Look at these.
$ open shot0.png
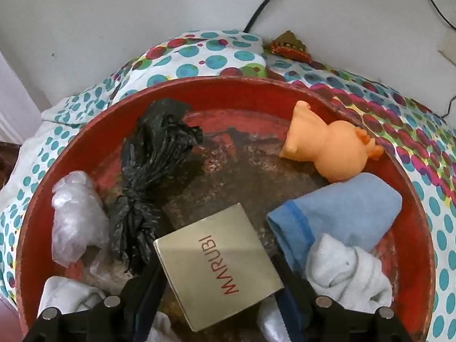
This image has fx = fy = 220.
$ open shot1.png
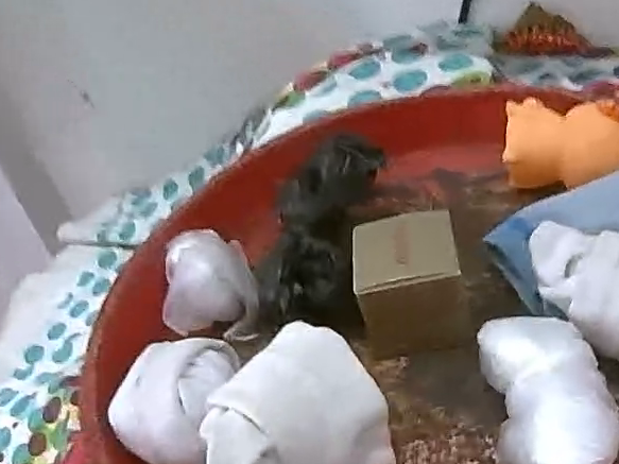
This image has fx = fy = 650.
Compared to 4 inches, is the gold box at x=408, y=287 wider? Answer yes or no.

no

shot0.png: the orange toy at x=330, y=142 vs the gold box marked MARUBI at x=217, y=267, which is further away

orange toy

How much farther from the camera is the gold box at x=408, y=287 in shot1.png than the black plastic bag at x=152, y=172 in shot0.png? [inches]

4.8

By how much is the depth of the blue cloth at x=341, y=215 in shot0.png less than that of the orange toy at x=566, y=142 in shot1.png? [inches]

7.4

